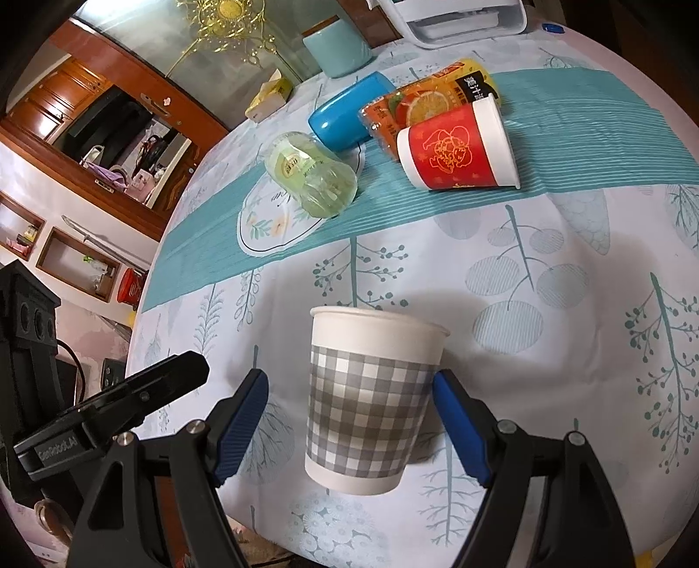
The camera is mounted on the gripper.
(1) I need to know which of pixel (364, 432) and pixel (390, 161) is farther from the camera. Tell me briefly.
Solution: pixel (390, 161)
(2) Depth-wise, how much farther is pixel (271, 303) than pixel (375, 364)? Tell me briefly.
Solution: Pixel (271, 303) is farther by 142 millimeters.
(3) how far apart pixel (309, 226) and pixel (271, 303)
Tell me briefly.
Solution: I get 85 millimeters.
